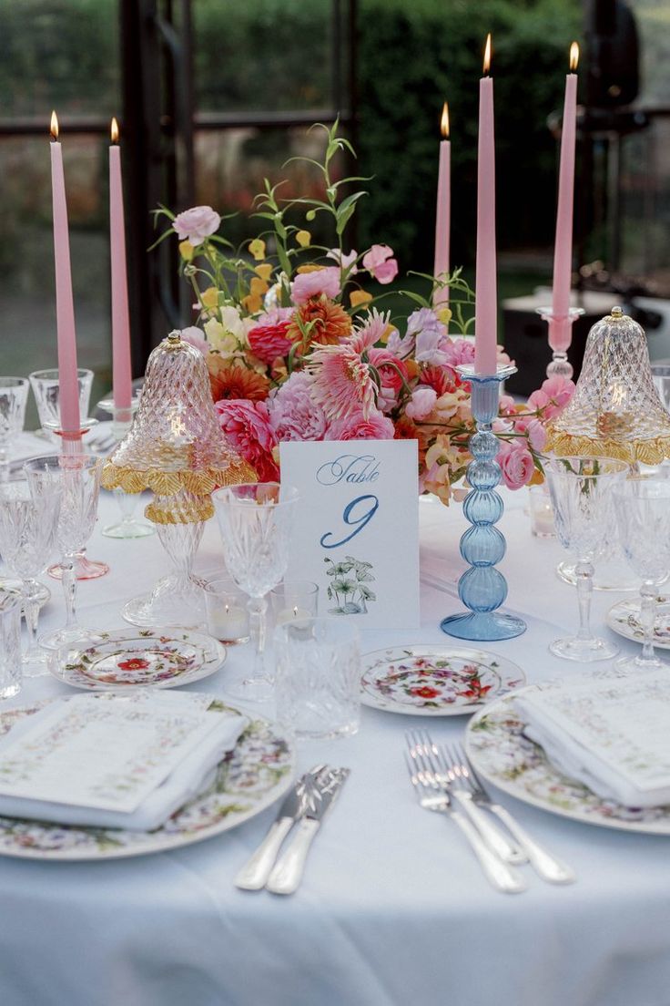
[INFO] physical length of the stemmed glass located at (256, 554): 0.17 m
[INFO] the glass bell cloche located at (176, 473)_width: 0.14 m
[INFO] the table number card located at (357, 528) width, estimated: 0.11 m
[INFO] est. length of the table number card located at (357, 528): 0.17 m
[INFO] viewer distance to the blue glass candlestick located at (484, 521): 1.64 m
[INFO] 3D dist the floral patterned plate located at (142, 659) to the stemmed glass located at (256, 554): 0.16 m
